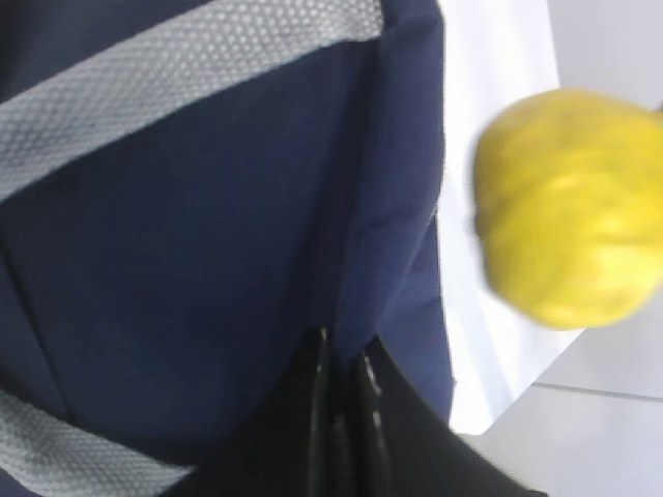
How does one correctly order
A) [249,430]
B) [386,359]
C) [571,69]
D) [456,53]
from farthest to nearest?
1. [571,69]
2. [456,53]
3. [386,359]
4. [249,430]

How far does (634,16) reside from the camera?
0.72m

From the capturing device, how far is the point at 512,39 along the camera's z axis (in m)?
0.68

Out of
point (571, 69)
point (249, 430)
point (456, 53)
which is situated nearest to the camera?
point (249, 430)

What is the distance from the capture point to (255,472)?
0.07 meters

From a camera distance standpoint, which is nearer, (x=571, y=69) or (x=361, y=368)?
(x=361, y=368)

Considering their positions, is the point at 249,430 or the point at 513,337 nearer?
the point at 249,430

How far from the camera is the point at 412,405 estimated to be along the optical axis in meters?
0.08

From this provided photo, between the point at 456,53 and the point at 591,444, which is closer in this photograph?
the point at 456,53

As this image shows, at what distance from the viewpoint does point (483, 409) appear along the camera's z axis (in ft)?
1.85

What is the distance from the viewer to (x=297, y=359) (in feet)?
0.33

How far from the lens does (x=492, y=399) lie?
583mm

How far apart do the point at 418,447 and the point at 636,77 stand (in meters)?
0.82

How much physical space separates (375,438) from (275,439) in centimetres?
1.5

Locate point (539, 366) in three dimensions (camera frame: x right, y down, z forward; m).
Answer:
(0.277, 0.180, 0.686)

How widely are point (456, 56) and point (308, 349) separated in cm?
52.7

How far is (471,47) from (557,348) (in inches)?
17.36

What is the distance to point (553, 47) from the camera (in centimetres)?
79.9

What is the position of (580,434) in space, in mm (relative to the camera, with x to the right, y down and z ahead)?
(452, 368, 933)

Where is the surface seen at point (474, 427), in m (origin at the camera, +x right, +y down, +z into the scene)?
(0.154, 0.210, 0.550)

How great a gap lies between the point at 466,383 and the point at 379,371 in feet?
1.59

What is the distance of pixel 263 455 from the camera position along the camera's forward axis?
0.07m

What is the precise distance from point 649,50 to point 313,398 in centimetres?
82.2
